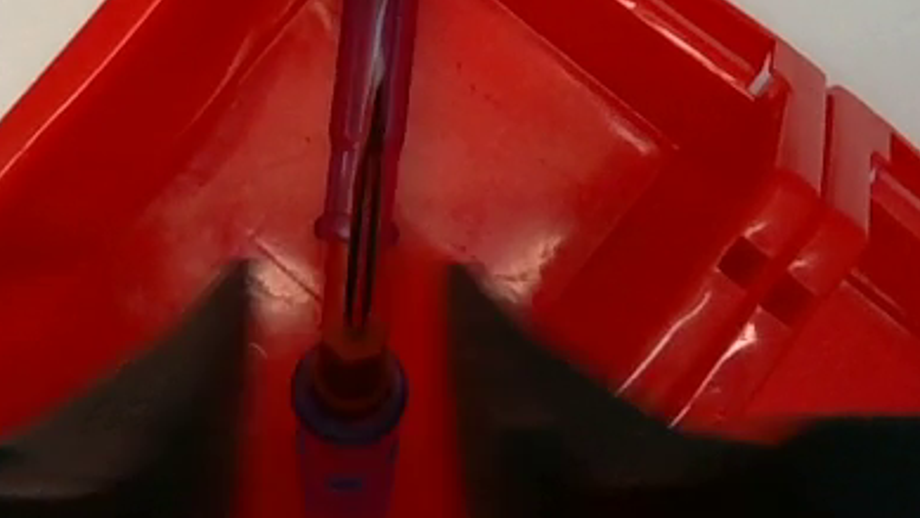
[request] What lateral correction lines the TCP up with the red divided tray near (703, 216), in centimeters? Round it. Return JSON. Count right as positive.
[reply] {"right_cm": 7}
